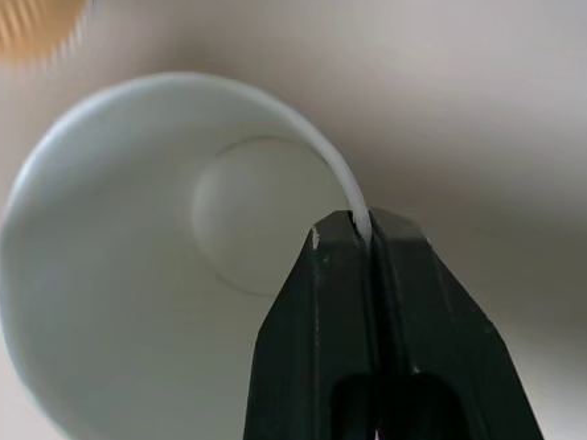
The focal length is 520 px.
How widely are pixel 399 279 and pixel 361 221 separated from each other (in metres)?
0.02

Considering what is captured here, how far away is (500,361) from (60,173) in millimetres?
88

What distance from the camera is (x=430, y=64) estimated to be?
18.1 cm

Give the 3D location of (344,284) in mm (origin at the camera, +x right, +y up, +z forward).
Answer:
(7, -9, 71)

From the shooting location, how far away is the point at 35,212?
0.10 m

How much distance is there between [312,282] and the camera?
0.234ft

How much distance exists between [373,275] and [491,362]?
0.78 inches

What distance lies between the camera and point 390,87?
0.18m

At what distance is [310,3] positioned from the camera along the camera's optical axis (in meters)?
0.18

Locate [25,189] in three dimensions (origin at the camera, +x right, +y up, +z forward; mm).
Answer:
(-52, 6, 102)

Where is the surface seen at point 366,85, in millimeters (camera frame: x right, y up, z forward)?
(26, 49, 185)

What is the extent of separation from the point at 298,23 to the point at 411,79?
0.05 metres

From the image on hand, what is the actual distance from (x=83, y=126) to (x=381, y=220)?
60 millimetres

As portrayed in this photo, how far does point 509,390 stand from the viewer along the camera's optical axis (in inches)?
2.43

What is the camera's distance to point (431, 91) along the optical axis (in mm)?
182

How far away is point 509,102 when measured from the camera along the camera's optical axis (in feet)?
0.58

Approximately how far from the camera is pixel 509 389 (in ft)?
0.20

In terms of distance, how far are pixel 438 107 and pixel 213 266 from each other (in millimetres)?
95
